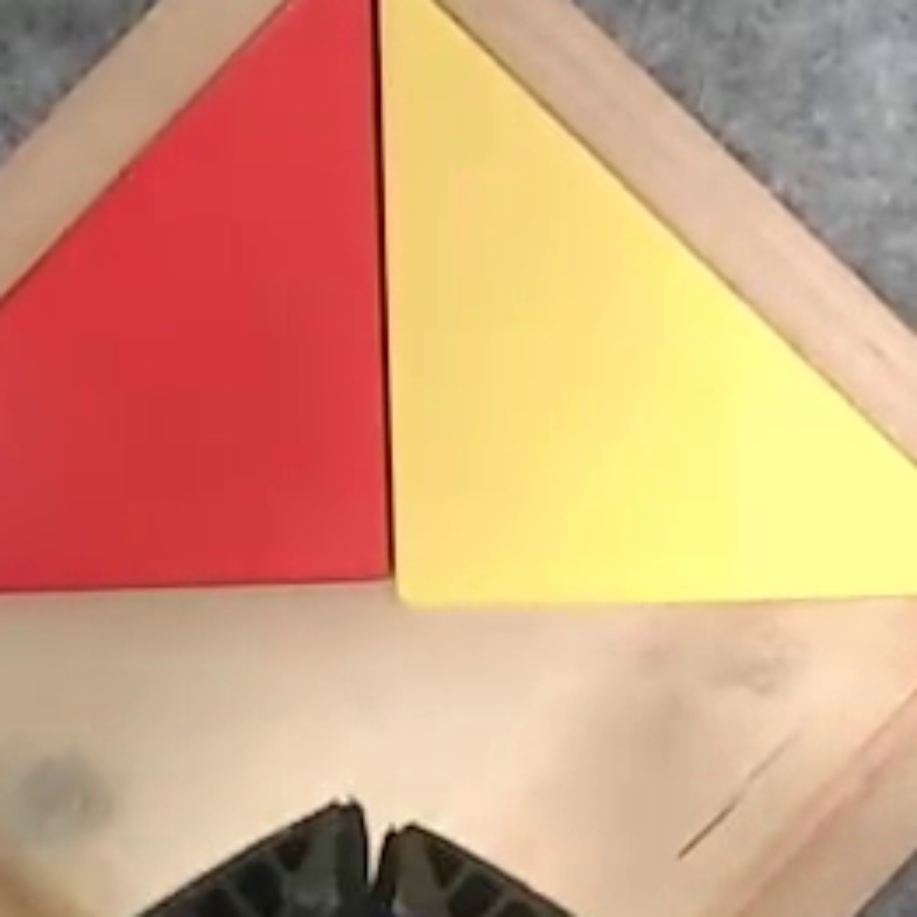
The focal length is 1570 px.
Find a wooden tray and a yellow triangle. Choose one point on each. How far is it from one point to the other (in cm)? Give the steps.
Wooden tray: pixel (15, 768), depth ≈ 17.5 cm
Yellow triangle: pixel (614, 435), depth ≈ 17.0 cm
Gap across the image ≈ 7.5 cm
Depth gap = 17.5 - 17.0 = 0.5 cm
Straight-line distance = sqrt(gap across the image^2 + depth gap^2) = sqrt(7.5^2 + 0.5^2) = 7.5 cm
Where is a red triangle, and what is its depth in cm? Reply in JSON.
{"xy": [162, 418], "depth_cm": 16.8}
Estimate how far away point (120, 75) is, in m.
0.168
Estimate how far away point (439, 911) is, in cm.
11.8
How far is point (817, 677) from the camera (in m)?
0.178
